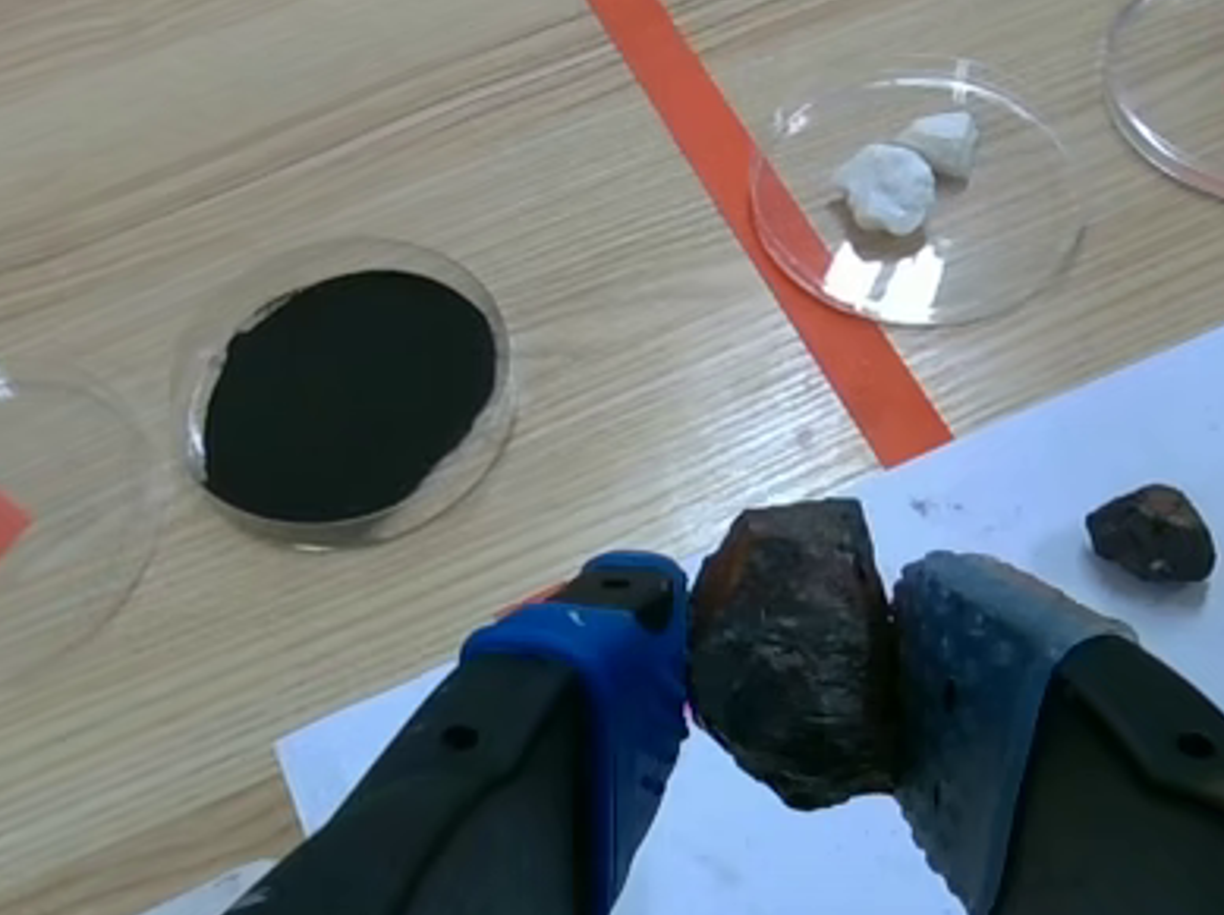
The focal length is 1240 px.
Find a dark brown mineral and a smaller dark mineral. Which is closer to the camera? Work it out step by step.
Dark brown mineral: pixel (797, 608), depth ≈ 13.3 cm
Smaller dark mineral: pixel (1146, 529), depth ≈ 27.5 cm
Comparison: 13.3 < 27.5
Answer: dark brown mineral
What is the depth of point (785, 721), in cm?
13.1
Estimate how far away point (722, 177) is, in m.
0.349
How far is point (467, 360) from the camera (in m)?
0.323
